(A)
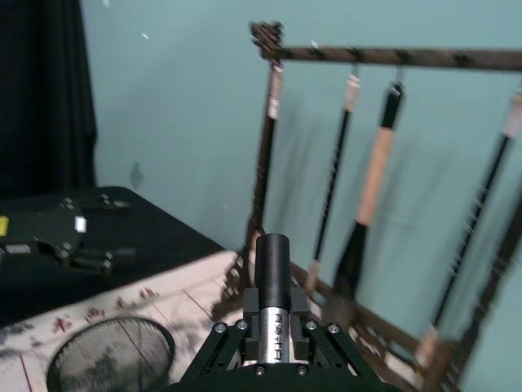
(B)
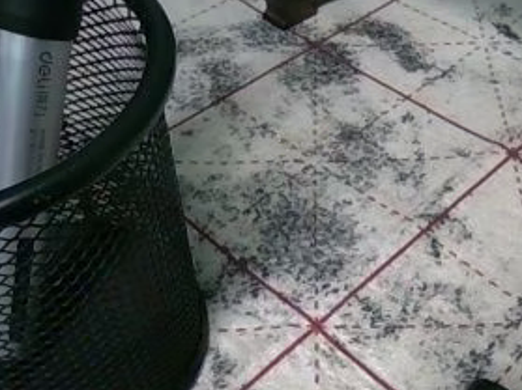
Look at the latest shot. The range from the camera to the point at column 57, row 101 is 17.1cm.
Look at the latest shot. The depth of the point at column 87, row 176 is 13.1cm.
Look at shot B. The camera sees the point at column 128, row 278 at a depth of 16.4cm.
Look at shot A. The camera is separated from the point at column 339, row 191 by 44.7cm.
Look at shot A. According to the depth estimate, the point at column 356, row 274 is 29.3cm from the camera.
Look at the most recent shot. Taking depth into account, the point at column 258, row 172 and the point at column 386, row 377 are 9.1cm apart.
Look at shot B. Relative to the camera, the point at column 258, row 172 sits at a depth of 26.3cm.
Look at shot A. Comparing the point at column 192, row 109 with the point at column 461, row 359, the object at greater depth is the point at column 192, row 109.
